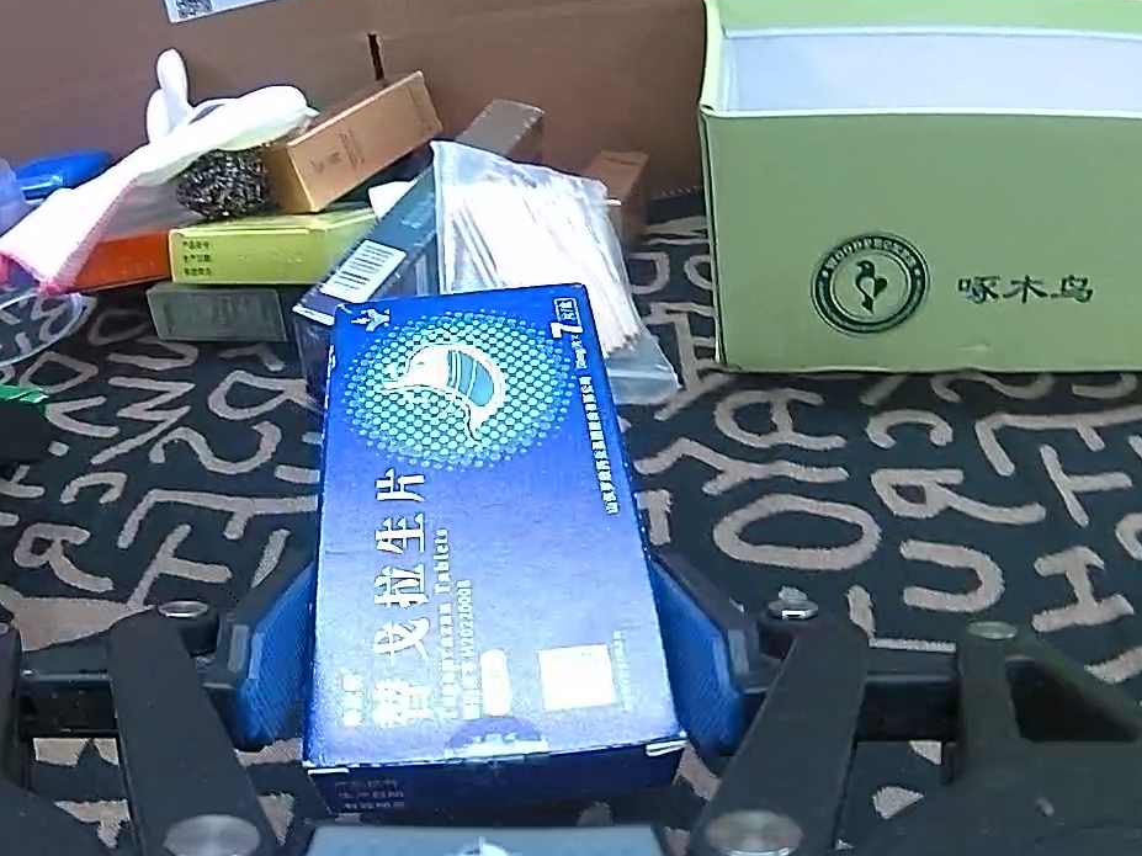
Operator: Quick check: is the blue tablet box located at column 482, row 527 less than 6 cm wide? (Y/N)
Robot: Y.
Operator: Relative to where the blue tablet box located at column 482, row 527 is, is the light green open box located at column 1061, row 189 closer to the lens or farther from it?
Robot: Farther.
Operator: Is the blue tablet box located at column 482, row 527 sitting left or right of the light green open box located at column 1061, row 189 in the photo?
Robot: Left.
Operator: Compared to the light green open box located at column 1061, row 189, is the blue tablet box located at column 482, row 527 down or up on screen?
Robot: Down.
